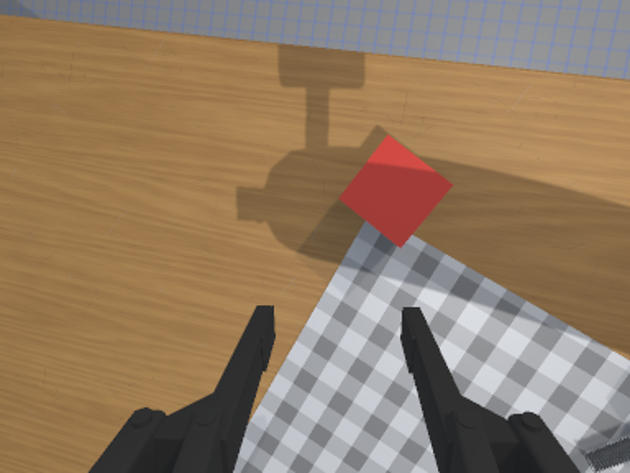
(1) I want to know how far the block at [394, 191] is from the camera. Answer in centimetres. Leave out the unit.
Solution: 20.3
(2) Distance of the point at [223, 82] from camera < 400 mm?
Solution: Yes
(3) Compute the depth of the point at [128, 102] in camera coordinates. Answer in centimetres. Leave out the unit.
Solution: 28.9
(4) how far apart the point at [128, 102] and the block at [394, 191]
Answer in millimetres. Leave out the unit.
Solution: 224
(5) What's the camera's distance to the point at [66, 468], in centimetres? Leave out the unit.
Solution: 34.8
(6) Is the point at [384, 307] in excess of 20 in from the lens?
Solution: No
